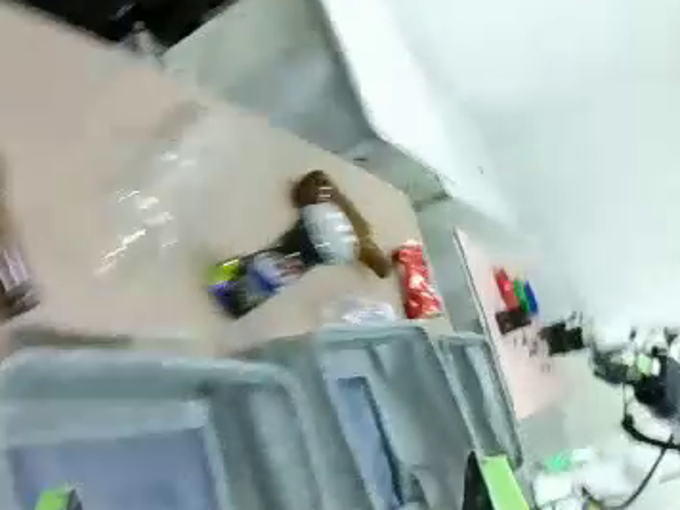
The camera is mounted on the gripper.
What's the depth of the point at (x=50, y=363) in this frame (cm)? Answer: Maybe 32.1 centimetres.
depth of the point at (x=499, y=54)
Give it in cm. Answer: That's 275.9 centimetres.
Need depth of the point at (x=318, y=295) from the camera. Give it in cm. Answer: Around 80.8 centimetres.
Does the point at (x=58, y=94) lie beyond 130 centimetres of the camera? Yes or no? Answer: no
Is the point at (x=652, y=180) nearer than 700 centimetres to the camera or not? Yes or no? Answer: yes
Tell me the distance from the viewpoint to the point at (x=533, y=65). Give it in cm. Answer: Roughly 296.2 centimetres.
